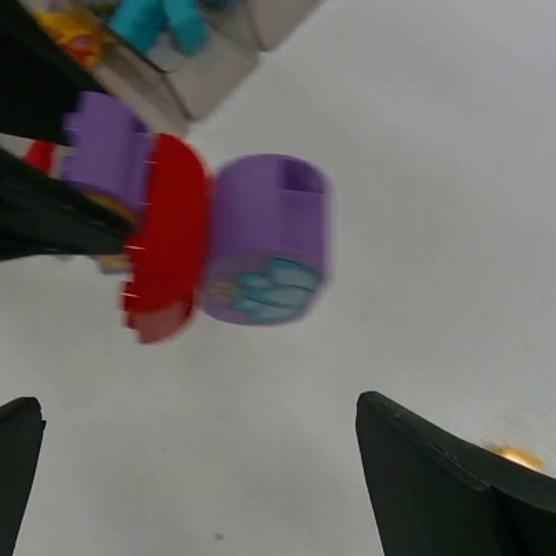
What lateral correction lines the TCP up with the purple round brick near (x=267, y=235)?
19 millimetres right
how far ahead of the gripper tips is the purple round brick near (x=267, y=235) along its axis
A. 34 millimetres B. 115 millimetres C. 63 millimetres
A. 34 millimetres
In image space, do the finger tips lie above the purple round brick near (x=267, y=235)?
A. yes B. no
B. no
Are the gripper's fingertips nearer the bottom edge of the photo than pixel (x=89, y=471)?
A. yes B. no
B. no
